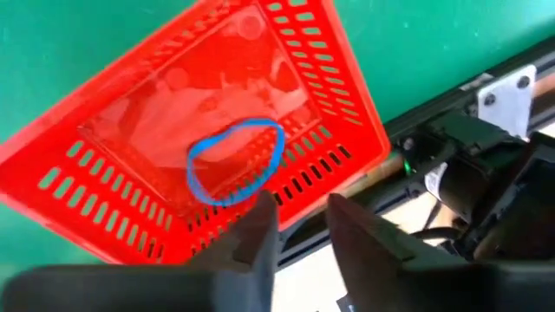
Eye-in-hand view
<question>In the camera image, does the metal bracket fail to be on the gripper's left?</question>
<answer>yes</answer>
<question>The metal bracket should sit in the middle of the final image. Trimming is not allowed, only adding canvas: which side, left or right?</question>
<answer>right</answer>
